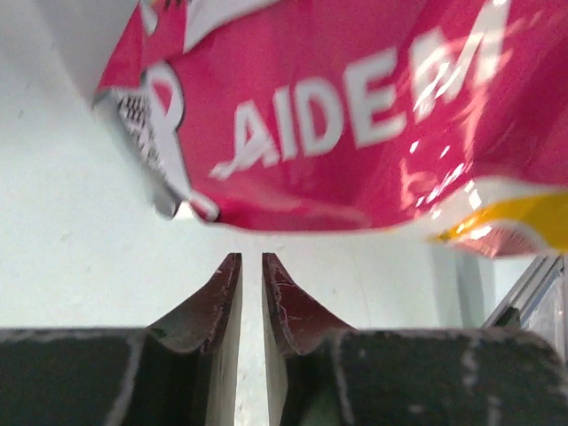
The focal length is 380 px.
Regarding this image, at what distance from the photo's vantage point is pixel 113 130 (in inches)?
7.12

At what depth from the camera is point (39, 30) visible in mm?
157

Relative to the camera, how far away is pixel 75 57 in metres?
0.168

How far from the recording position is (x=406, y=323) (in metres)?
0.374

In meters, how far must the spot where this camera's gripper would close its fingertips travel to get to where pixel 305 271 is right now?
0.132

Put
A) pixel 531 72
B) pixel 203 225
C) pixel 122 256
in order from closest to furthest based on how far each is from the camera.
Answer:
1. pixel 531 72
2. pixel 122 256
3. pixel 203 225

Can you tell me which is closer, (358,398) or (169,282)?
(358,398)

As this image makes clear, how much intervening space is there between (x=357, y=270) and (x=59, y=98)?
24.1cm

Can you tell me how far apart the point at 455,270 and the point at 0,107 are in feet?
1.409

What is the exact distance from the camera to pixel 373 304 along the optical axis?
33.4 cm

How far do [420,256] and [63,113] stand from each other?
32.6cm

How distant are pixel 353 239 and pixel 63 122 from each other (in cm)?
22.0

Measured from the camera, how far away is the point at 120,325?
0.190 m

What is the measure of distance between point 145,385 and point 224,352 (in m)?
0.039

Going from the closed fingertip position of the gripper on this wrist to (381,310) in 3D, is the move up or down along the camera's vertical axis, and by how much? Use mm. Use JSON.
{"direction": "down", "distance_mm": 66}

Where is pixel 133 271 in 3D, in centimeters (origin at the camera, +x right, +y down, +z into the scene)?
(-7.8, 3.0, 19.3)

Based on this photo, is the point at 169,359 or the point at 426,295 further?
the point at 426,295

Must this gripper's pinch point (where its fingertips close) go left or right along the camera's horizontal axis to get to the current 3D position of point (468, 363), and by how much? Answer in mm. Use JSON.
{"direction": "right", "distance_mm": 29}

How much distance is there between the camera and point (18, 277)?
6.24 inches

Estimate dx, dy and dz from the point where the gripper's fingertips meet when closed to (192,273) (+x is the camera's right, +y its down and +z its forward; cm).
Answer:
(-4.0, 1.6, 6.7)

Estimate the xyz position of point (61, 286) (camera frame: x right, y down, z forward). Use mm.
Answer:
(-104, 34, 170)

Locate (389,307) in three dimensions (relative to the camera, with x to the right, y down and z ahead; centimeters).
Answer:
(9.4, 8.5, 35.0)

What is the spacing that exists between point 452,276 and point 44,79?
0.412 metres

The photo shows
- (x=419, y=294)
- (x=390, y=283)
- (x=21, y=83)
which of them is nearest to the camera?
(x=21, y=83)

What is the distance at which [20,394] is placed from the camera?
0.029 m

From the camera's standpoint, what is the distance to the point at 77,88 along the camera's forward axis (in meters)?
0.169

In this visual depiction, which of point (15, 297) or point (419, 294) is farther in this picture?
point (419, 294)
